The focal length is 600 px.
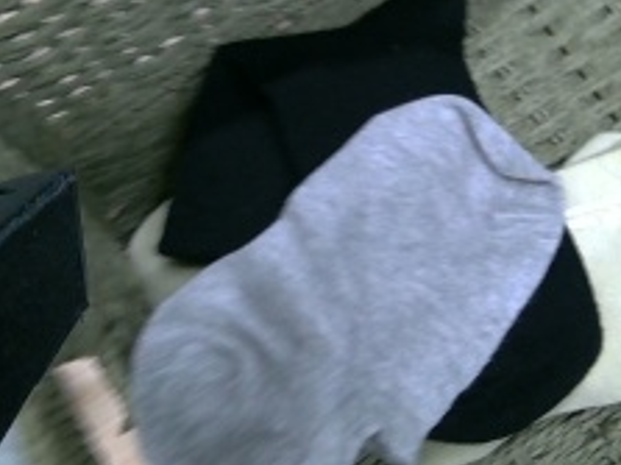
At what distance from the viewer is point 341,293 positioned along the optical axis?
0.576 ft

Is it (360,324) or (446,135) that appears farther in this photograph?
(446,135)

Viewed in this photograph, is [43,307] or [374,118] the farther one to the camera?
[374,118]

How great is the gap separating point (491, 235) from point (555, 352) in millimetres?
41

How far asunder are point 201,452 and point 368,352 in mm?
53

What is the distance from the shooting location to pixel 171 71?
0.222 meters

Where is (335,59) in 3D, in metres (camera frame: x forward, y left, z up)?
(0.205, -0.009, 0.060)

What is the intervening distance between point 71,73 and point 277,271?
93mm

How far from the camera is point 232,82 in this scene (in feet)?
0.674

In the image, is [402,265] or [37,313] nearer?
[37,313]

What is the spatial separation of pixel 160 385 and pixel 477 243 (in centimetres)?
10.0

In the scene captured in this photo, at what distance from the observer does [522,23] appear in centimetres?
22.6

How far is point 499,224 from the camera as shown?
188 millimetres

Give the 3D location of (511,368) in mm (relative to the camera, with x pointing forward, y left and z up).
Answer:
(183, -60, -41)

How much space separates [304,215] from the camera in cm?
18.0

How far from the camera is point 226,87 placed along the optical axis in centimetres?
20.6

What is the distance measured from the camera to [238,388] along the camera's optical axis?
15.2 cm

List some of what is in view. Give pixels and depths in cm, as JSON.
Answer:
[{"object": "black sock", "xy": [316, 98], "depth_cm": 19.5}, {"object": "pale grey sock", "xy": [357, 290], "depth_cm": 17.6}]
